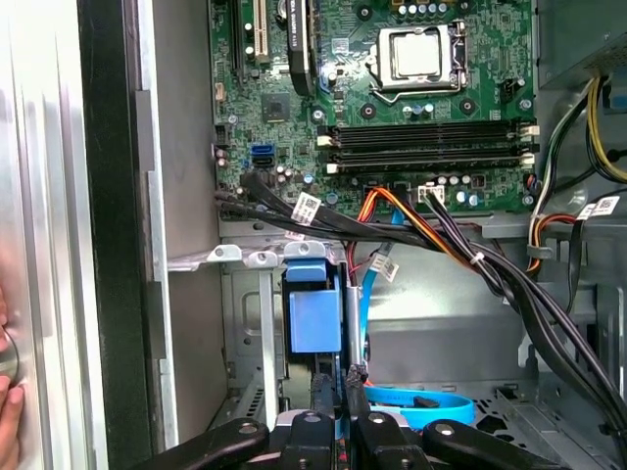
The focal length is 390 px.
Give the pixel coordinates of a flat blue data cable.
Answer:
(421, 403)

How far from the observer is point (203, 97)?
0.931ft

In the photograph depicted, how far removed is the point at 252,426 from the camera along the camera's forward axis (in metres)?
0.106

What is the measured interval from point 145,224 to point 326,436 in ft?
0.339

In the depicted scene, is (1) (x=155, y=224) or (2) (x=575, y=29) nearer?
(1) (x=155, y=224)

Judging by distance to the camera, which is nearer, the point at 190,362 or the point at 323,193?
the point at 190,362

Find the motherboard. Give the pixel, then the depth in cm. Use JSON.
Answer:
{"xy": [392, 108], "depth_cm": 29.5}

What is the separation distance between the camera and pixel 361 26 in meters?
0.294

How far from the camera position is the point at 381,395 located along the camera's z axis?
0.590 ft

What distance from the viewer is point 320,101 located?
298 mm

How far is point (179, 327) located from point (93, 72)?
138 mm

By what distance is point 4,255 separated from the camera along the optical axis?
0.336 meters

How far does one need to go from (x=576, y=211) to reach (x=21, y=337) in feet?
1.566

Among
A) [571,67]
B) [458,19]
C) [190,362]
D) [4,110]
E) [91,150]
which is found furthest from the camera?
[4,110]

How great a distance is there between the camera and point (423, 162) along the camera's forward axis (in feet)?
0.881

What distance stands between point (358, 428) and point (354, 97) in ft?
0.816

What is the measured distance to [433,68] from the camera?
0.288 metres

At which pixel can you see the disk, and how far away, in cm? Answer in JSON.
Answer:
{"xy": [316, 318], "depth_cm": 16.4}

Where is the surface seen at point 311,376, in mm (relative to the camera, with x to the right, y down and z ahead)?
(-1, 60, 169)

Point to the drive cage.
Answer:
(257, 294)

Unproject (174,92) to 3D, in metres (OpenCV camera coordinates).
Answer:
(-0.082, -0.087, 0.228)
